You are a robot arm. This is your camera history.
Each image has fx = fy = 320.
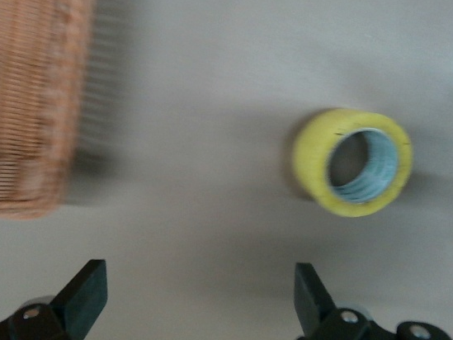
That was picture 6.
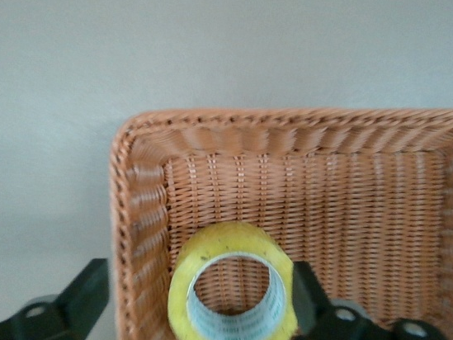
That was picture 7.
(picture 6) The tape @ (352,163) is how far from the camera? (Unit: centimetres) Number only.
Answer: 36
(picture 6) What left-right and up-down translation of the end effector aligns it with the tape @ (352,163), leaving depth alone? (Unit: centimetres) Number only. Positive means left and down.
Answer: -16, -4
